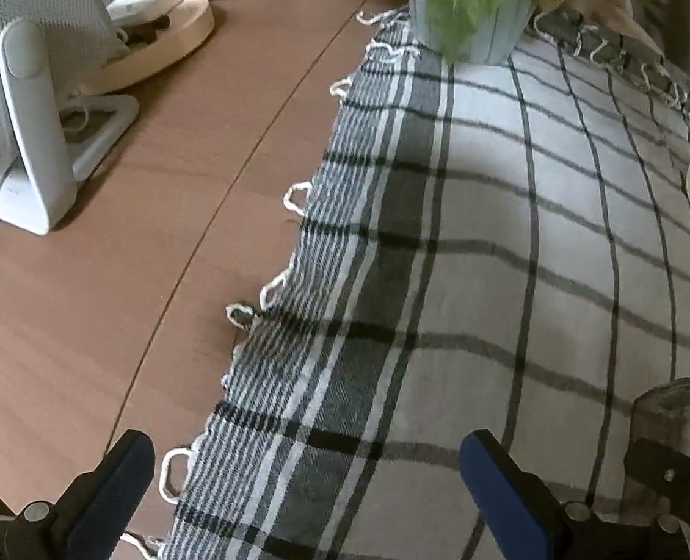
Question: Which has the larger distance to the camera, the spot at (x=357, y=362) or the wooden tray @ (x=165, y=38)?
Answer: The wooden tray @ (x=165, y=38)

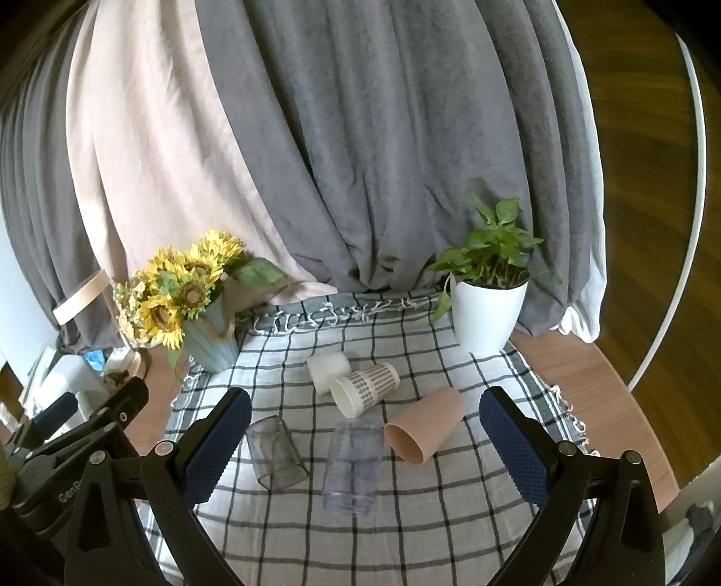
Question: Which has the larger distance to the camera, the pink cup @ (x=426, y=431) or the white potted plant @ (x=489, y=298)?
Answer: The white potted plant

